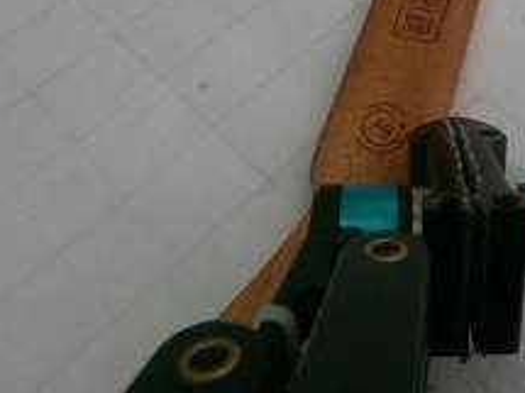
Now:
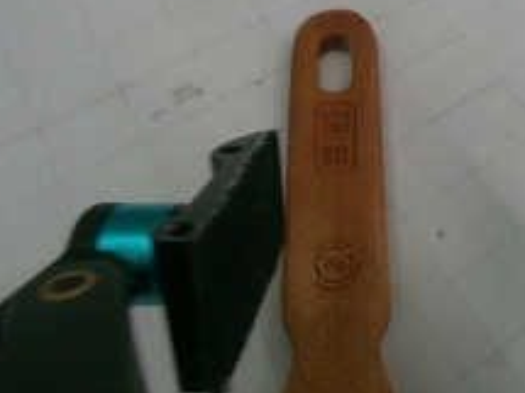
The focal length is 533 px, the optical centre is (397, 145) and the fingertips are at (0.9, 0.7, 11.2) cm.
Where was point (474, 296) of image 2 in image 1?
[241, 135]
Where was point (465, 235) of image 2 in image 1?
[228, 82]
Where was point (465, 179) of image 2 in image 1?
[226, 29]
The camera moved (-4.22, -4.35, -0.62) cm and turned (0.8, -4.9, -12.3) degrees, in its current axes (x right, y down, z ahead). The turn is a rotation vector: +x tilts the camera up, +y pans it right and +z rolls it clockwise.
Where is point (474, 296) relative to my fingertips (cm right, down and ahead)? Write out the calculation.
Same point in image 1: (241, 135)
Lens distortion: small
Corrected for the turn = (241, 135) rotated by (-0.8, 4.9, 12.3) degrees = (294, 115)
Shift in y = 115 − 296 = -181 px
Pixels from centre = 115 − 145 = -30 px
Depth = (focal length × move down − pixels from centre × move ahead) / shift = (533 × (-4.35) − (-30) × (-0.62)) / (-181) = (-2318.55 − 18.6) / (-181) = -2337.15 / (-181) = 12.9 cm
Right of the camera = (x − centre x) × depth / focal length = (474 − 397) × 12.9 / 533 = 1.9 cm
Down from the camera = (y − centre y) × depth / focal length = (296 − 145) × 12.9 / 533 = 3.7 cm
From the fingertips = (right, down, depth) − fingertips = (1.9, 3.7, 12.9) − (0.9, 0.7, 11.2) = (1.0, 3.0, 1.7) cm
Between the fingers? no
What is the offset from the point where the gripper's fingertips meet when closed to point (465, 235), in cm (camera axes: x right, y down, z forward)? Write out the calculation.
Same point in image 1: (228, 82)
Lens distortion: small
Corrected for the turn = (228, 82) rotated by (-0.8, 4.9, 12.3) degrees = (293, 62)
Shift in y = 62 − 235 = -173 px
Pixels from centre = 62 − 145 = -83 px
Depth = (focal length × move down − pixels from centre × move ahead) / shift = (533 × (-4.35) − (-83) × (-0.62)) / (-173) = (-2318.55 − 51.46) / (-173) = -2370.01 / (-173) = 13.7 cm
Right of the camera = (x − centre x) × depth / focal length = (465 − 397) × 13.7 / 533 = 1.7 cm
Down from the camera = (y − centre y) × depth / focal length = (235 − 145) × 13.7 / 533 = 2.3 cm
From the fingertips = (right, down, depth) − fingertips = (1.7, 2.3, 13.7) − (0.9, 0.7, 11.2) = (0.8, 1.6, 2.5) cm
Between the fingers? no
